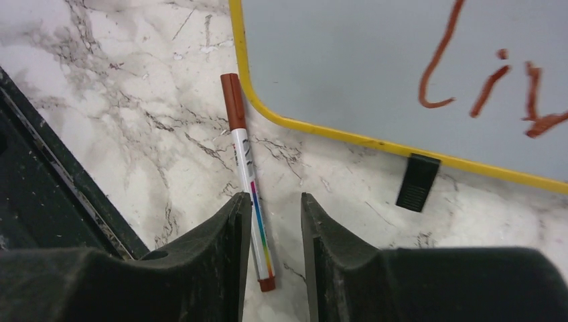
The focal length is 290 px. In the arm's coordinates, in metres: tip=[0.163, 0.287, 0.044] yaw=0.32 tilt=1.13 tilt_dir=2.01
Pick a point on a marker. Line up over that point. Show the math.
Marker: at (230, 78)
Where the gripper would land: (290, 205)
Gap right in the image ≈ -0.037 m
Gap up in the image ≈ 0.083 m
Image right, in the arm's axes = (cos(yaw), sin(yaw)) = (cos(0.32), sin(0.32)) = (0.949, 0.315)
Image up, in the arm's axes = (-sin(yaw), cos(yaw)) = (-0.315, 0.949)
Move = gap right · image right + gap up · image up = -0.037 · (0.949, 0.315) + 0.083 · (-0.315, 0.949) = (-0.061, 0.067) m
Target = tip + move = (0.163, 0.287) + (-0.061, 0.067) = (0.102, 0.354) m
Distance to move = √((-0.061)² + 0.067²) = 0.091 m
Lined up already (within 0.02 m)? 0.091 ≥ 0.02, so no
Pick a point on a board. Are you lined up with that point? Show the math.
Board: at (431, 78)
Where the gripper would land: (290, 205)
Gap right in the image ≈ 0.073 m
Gap up in the image ≈ 0.041 m
Image right, in the arm's axes = (cos(yaw), sin(yaw)) = (cos(0.32), sin(0.32)) = (0.949, 0.315)
Image up, in the arm's axes = (-sin(yaw), cos(yaw)) = (-0.315, 0.949)
Move = gap right · image right + gap up · image up = 0.073 · (0.949, 0.315) + 0.041 · (-0.315, 0.949) = (0.056, 0.062) m
Target = tip + move = (0.163, 0.287) + (0.056, 0.062) = (0.219, 0.349) m
Distance to move = √(0.056² + 0.062²) = 0.084 m
Lined up (within 0.02 m)? 0.084 ≥ 0.02, so no
